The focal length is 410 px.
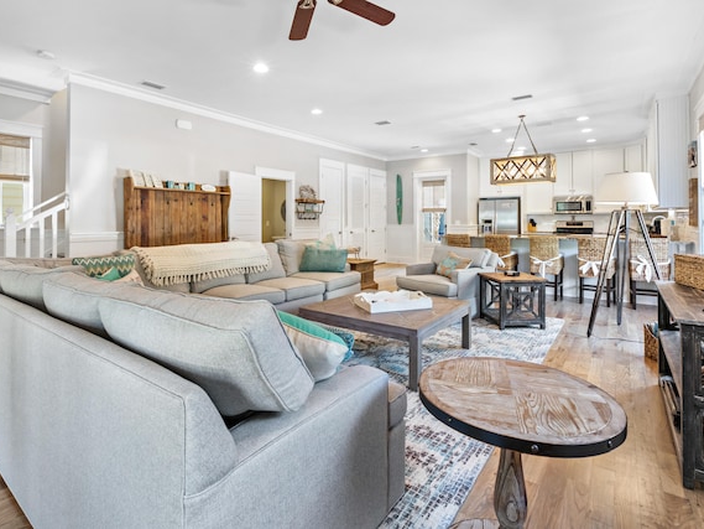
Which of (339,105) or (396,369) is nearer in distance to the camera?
(396,369)

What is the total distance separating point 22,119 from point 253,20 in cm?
370

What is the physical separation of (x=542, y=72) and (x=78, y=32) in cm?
441

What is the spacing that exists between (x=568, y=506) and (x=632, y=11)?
3492 millimetres

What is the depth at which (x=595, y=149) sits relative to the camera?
8.41 metres

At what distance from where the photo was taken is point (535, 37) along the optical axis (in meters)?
3.59

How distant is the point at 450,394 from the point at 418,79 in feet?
13.4

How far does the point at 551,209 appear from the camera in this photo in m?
8.89

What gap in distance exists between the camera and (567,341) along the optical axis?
392cm

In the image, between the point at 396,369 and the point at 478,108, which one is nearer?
the point at 396,369

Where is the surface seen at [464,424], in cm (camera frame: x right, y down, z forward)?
(32, 45, 117)

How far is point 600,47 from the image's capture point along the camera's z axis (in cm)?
380

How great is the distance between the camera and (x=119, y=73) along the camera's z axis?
4258 mm

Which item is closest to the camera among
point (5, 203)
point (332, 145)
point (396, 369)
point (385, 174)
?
point (396, 369)

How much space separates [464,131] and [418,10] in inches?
166

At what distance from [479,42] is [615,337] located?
3.03 m

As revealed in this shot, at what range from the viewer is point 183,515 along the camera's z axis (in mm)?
788

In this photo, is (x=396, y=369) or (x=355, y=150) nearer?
(x=396, y=369)

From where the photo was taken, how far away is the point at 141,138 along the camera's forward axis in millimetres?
4865

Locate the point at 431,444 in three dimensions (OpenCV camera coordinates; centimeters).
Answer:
(40, 91, 209)

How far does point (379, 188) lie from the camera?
9.49 m

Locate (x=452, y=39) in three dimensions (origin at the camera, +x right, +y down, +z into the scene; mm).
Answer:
(867, -1958, 3596)

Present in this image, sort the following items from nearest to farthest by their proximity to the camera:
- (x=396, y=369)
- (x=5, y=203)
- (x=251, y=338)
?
1. (x=251, y=338)
2. (x=396, y=369)
3. (x=5, y=203)
